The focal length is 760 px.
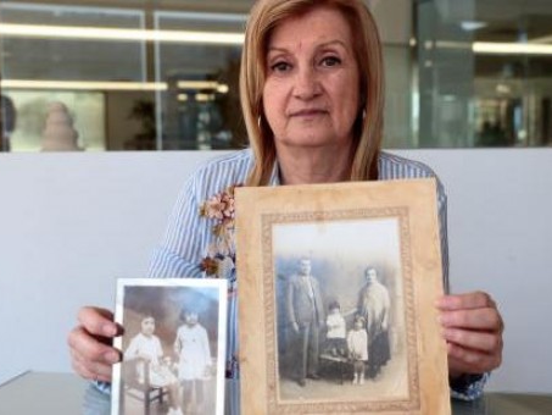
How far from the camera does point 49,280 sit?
2720 millimetres

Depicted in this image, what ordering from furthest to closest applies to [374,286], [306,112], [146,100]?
[146,100], [306,112], [374,286]

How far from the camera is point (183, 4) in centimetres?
342

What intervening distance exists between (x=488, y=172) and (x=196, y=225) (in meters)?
1.69

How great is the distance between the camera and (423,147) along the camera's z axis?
3.06 meters

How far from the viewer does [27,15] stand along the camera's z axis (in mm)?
3287

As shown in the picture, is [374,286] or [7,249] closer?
[374,286]

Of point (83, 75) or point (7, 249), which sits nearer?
point (7, 249)

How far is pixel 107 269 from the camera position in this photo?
8.89ft

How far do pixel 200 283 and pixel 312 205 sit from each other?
164 millimetres

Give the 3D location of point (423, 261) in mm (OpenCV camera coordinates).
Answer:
(173, 64, 882)

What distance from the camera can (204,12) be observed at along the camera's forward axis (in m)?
3.41

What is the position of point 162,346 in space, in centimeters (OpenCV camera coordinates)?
(-14, 17, 92)

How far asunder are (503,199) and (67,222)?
1.58 m

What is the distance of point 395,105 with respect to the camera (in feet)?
10.7

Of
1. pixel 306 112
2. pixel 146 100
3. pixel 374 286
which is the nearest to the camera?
pixel 374 286

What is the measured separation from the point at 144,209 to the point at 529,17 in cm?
209

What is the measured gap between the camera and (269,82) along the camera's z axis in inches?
45.9

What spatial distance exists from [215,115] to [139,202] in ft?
2.51

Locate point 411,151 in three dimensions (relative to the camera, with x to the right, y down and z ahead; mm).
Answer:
(510, -209, 2841)

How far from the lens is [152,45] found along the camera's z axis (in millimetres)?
3418

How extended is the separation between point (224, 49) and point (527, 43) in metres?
1.51

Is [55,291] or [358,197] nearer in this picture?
[358,197]
